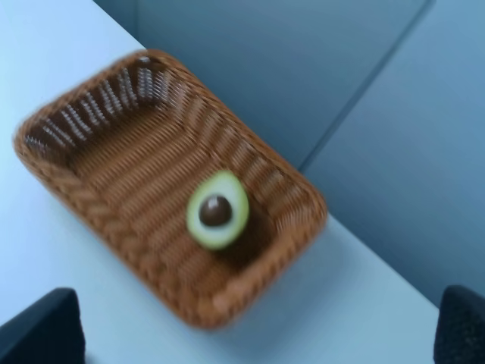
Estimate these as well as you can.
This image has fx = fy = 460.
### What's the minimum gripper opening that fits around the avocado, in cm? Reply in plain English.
Best guess: 7.3 centimeters.

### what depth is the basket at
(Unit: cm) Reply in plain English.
Approximately 45.2 centimeters.

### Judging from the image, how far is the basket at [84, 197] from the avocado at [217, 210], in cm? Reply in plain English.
Somewhere around 13.1 centimeters.

